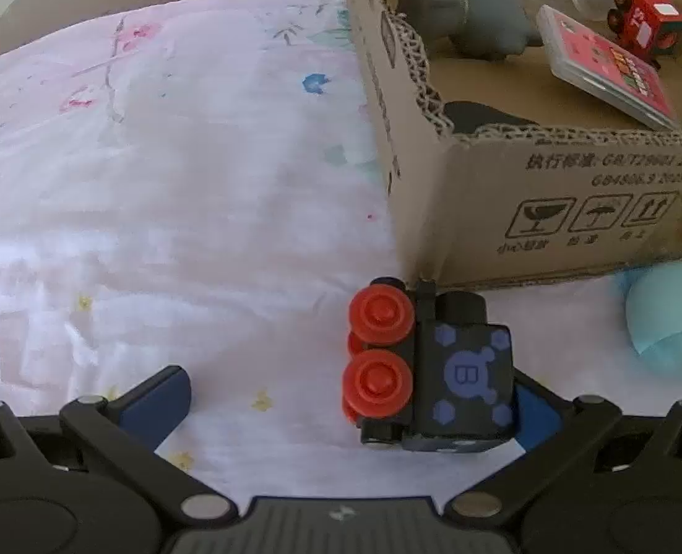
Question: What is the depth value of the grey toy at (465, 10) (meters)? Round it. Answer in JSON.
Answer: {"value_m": 0.19}

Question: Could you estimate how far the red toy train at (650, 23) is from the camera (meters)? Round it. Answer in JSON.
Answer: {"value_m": 0.21}

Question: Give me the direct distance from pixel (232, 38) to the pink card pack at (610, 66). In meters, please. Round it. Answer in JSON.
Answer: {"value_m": 0.22}

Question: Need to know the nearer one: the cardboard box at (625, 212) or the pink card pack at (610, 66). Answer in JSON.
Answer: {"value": "cardboard box"}

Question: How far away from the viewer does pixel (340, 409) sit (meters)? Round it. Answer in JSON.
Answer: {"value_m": 0.15}

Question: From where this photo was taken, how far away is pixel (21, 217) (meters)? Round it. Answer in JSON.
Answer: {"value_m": 0.18}

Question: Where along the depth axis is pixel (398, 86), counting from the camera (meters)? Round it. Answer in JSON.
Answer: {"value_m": 0.13}

